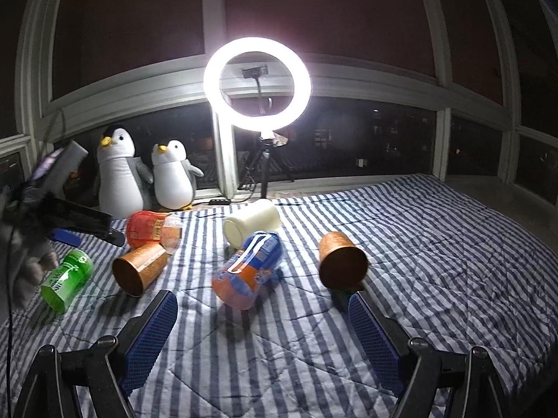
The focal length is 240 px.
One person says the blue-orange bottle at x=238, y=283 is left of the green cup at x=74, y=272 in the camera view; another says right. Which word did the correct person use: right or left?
right
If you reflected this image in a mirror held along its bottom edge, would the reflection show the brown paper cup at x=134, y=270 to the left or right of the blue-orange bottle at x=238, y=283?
left
